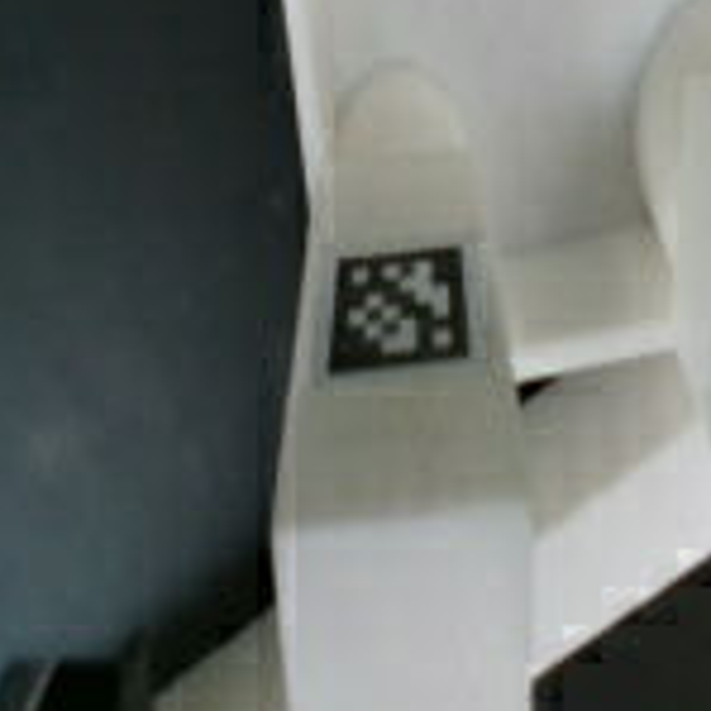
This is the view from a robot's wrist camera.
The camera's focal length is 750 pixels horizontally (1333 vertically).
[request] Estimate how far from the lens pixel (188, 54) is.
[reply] Somewhere near 16.7 centimetres.
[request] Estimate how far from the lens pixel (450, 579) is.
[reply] Somewhere near 8.9 centimetres.
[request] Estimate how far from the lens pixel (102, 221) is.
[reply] Somewhere near 17.9 centimetres.
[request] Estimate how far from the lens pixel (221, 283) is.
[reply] Somewhere near 18.3 centimetres.
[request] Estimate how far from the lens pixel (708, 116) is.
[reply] Somewhere near 12.5 centimetres.
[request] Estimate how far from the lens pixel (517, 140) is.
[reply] Somewhere near 16.5 centimetres.
